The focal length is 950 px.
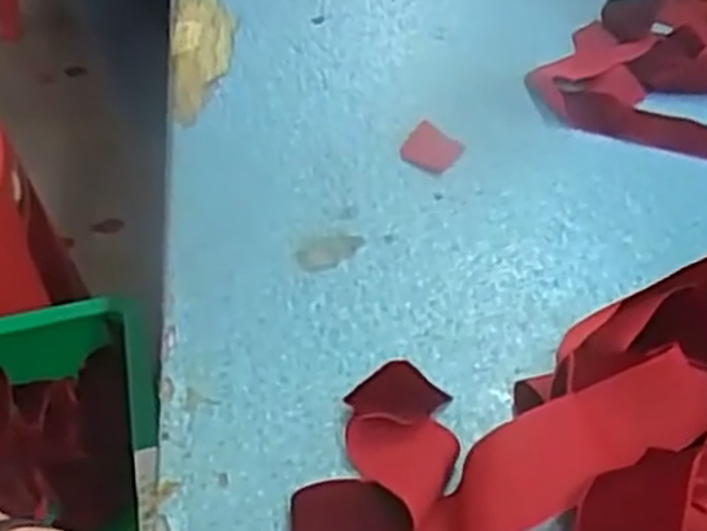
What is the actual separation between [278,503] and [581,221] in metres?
0.23

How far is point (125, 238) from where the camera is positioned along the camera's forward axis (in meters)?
1.72

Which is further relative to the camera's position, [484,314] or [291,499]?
[484,314]

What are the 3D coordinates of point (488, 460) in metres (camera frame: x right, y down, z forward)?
(0.052, 0.074, 0.360)

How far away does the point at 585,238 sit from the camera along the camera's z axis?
1.636 ft

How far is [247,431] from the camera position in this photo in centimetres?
41.8

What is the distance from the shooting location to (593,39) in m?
0.66

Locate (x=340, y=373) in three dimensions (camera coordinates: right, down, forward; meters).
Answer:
(-0.005, 0.049, 0.439)

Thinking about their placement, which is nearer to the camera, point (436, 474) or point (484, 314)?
point (436, 474)

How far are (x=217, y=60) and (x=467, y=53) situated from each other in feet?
0.56

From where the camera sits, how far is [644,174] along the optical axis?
53.9cm

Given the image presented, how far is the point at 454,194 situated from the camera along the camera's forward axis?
534 mm

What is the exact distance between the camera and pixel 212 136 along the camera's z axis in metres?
0.59

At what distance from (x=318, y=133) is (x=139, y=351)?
9.36 inches

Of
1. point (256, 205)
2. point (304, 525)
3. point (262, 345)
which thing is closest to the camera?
point (304, 525)

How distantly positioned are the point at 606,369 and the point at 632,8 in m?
0.39

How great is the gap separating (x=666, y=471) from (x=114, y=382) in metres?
0.49

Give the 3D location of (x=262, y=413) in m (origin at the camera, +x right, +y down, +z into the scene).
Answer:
(-0.037, 0.064, 0.425)

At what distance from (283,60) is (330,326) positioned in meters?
0.26

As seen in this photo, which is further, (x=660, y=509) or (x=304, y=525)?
(x=304, y=525)

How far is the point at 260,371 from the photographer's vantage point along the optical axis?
17.51 inches

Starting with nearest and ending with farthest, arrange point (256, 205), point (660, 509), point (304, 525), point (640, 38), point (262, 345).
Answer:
1. point (660, 509)
2. point (304, 525)
3. point (262, 345)
4. point (256, 205)
5. point (640, 38)

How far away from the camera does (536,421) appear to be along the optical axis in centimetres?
36.1
